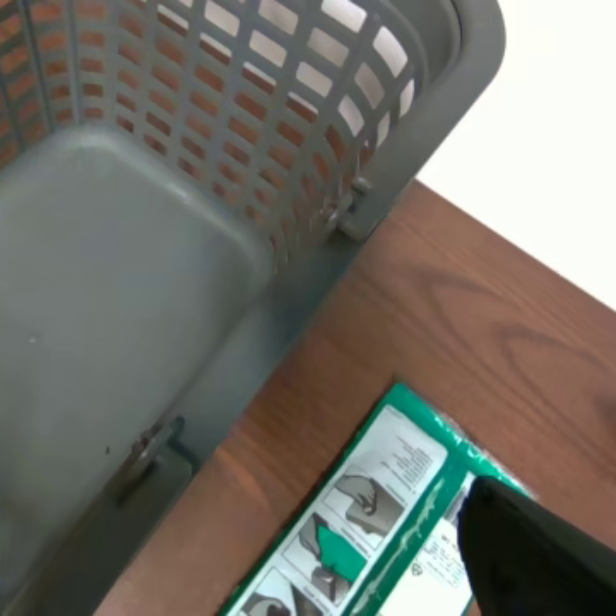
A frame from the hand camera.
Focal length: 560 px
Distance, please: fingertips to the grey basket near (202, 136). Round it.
38 centimetres
